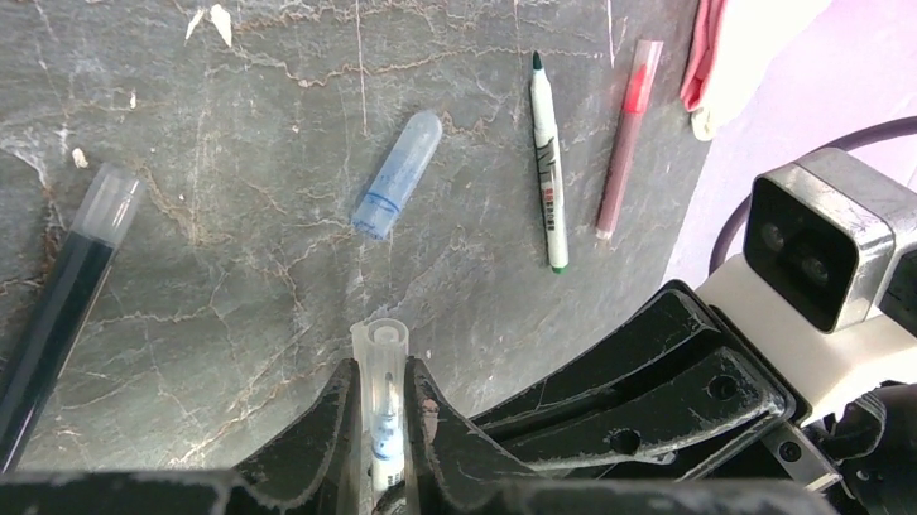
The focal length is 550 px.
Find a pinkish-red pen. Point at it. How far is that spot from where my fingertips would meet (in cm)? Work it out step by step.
Where the fingertips would meet: pixel (382, 373), depth ≈ 14.9 cm
Pinkish-red pen: pixel (623, 140), depth ≈ 32.5 cm
Forward = object depth − fingertip depth = 32.5 − 14.9 = 17.6 cm
Right of the fingertips ≈ 14.2 cm
Down from the fingertips ≈ -11.7 cm
Total distance = √(forward² + right² + down²) = √(17.6² + 14.2² + (-11.7)²) = 25.5 cm
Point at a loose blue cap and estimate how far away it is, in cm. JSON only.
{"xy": [397, 189], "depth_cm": 16.9}
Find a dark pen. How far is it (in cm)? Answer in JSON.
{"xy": [49, 335], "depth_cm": 10.5}
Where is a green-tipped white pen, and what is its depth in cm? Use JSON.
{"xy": [545, 158], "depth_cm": 25.1}
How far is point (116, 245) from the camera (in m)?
0.109
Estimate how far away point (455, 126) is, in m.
0.198
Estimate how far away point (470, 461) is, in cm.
8.1
